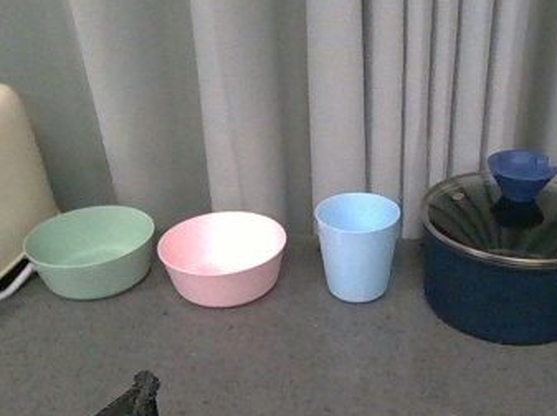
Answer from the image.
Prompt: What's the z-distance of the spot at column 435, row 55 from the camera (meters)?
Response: It's roughly 0.602 m from the lens.

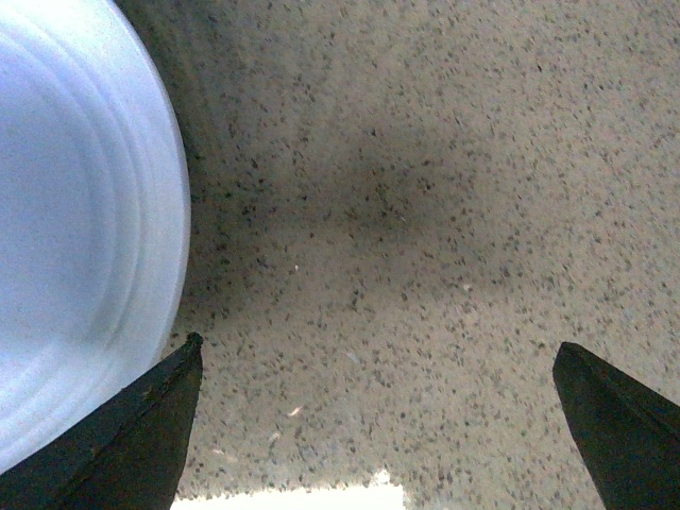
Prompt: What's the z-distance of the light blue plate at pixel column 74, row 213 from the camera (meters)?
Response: It's roughly 0.145 m from the lens.

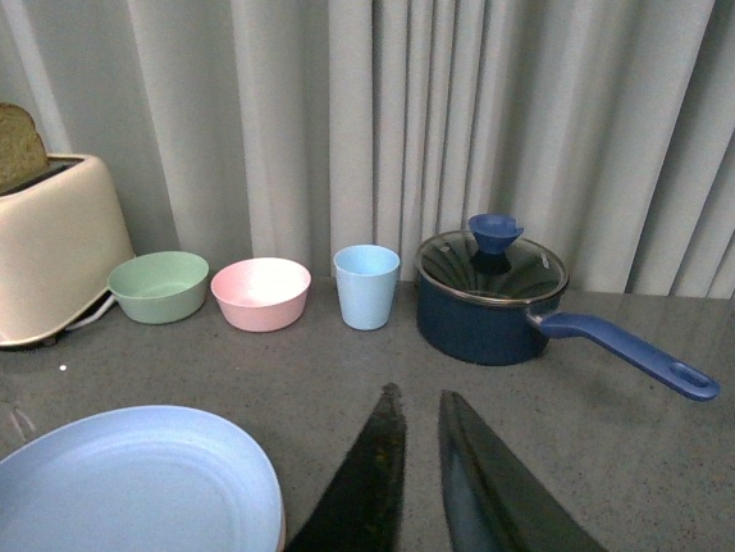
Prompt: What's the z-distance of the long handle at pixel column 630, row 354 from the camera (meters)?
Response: It's roughly 0.419 m from the lens.

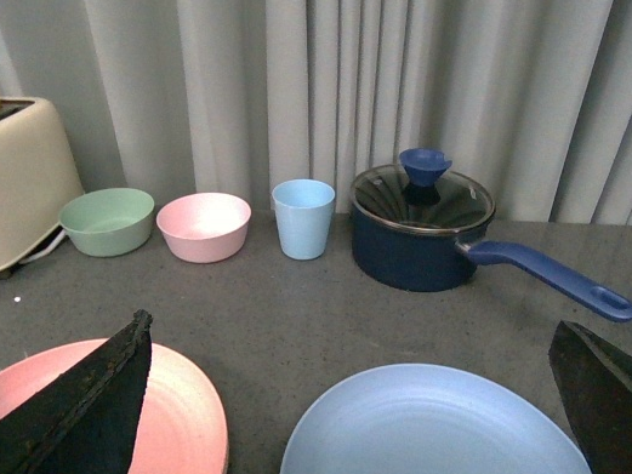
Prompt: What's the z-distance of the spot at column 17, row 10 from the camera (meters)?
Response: It's roughly 0.592 m from the lens.

